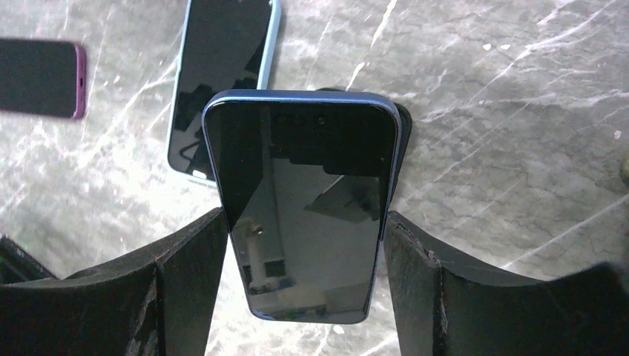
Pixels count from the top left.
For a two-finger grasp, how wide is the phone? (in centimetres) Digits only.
7.1
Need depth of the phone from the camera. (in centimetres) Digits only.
12.5
